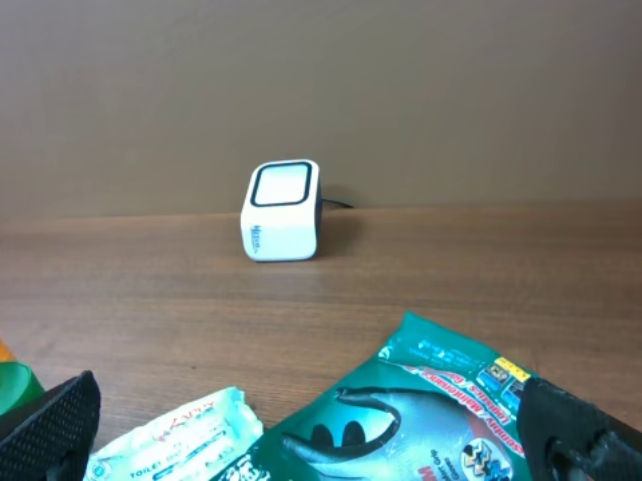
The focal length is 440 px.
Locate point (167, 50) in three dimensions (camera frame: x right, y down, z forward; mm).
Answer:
(-206, -257, 575)

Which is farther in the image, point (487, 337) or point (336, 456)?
point (487, 337)

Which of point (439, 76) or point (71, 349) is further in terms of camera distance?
point (439, 76)

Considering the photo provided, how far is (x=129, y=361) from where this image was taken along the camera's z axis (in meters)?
0.389

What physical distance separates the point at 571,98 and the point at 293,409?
468mm

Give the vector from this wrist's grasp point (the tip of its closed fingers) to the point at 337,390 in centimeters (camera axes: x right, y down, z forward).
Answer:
(1.4, 6.6, 19.5)

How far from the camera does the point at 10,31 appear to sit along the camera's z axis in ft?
1.982

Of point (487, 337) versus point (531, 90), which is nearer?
point (487, 337)

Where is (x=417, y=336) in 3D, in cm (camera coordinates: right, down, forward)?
(7.5, 7.4, 33.8)

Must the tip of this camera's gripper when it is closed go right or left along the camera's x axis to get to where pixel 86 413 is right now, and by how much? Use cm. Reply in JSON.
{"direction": "left", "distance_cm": 4.6}

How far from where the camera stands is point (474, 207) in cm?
58.9

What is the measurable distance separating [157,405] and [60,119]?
0.528 metres

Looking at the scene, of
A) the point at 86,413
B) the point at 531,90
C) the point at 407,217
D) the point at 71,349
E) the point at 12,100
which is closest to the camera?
the point at 86,413

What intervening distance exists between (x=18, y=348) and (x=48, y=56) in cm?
42.8

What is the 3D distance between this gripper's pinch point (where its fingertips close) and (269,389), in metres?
0.262

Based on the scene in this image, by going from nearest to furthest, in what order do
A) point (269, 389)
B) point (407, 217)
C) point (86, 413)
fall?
point (86, 413) → point (269, 389) → point (407, 217)

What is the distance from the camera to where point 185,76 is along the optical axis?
0.588m

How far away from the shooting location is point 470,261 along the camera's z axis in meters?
0.472

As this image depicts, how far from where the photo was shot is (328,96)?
1.852 feet

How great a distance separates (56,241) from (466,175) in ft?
2.020

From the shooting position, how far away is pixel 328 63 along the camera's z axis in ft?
1.785

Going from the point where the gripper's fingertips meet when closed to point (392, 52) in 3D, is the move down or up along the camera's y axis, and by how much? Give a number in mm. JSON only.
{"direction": "up", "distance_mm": 261}

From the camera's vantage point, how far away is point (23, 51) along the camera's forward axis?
0.615m

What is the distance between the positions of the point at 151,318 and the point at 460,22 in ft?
1.552

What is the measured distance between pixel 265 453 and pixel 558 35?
514mm

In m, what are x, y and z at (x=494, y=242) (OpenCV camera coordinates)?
(0.198, 0.002, 0.501)

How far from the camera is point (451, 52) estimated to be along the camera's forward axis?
0.512 m
